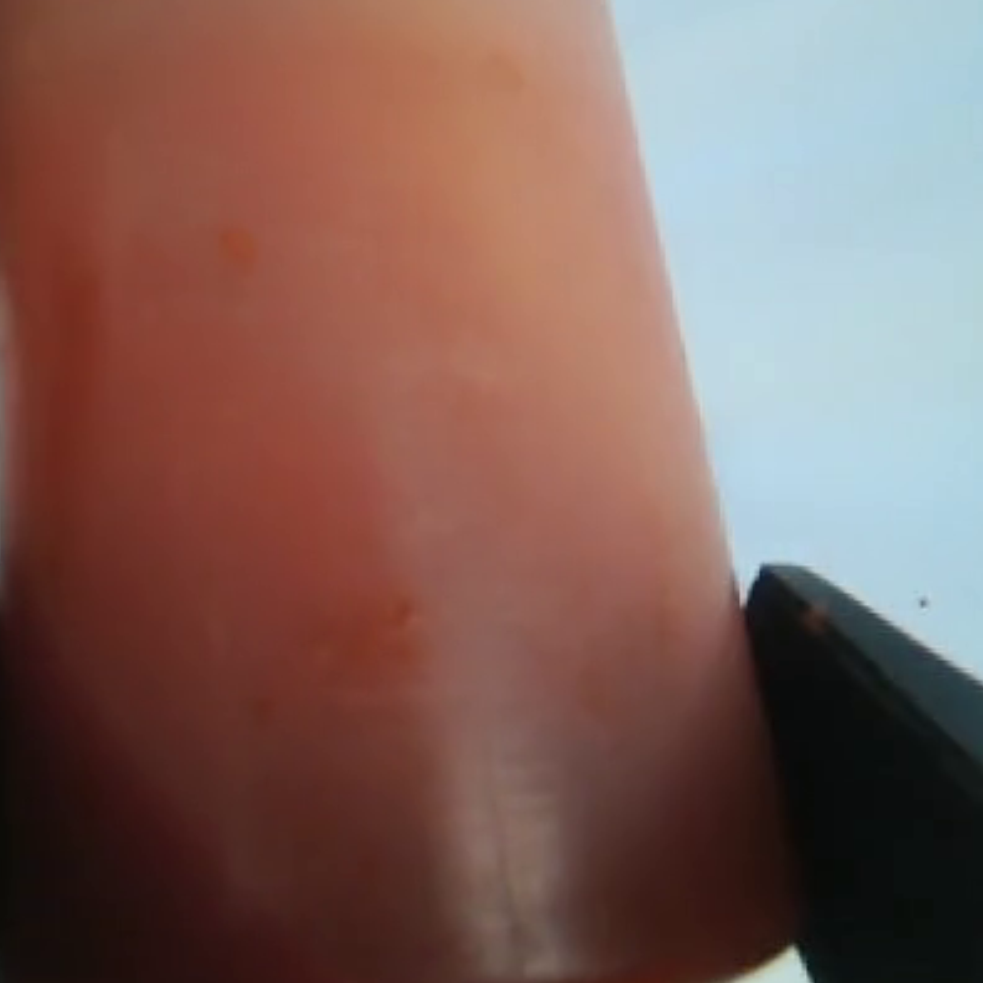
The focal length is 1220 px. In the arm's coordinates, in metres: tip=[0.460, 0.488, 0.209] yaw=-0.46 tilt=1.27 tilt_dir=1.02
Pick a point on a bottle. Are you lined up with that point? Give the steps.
Bottle: pixel (331, 398)
Spot straight below the gripper: (393, 715)
Gap right in the image ≈ -0.019 m
Gap up in the image ≈ -0.003 m
Image right, in the arm's axes = (cos(yaw), sin(yaw)) = (cos(-0.46), sin(-0.46)) = (0.896, -0.444)
Image up, in the arm's axes = (-sin(yaw), cos(yaw)) = (0.444, 0.896)
Move = gap right * image right + gap up * image up = -0.019 * (0.896, -0.444) + (-0.003) * (0.444, 0.896) = (-0.018, 0.006) m
Target = tip + move = (0.460, 0.488) + (-0.018, 0.006) = (0.442, 0.494) m
Distance to move = sqrt((-0.018)^2 + 0.006^2) = 0.019 m
Lined up (within 0.02 m)? 0.019 < 0.02, so yes
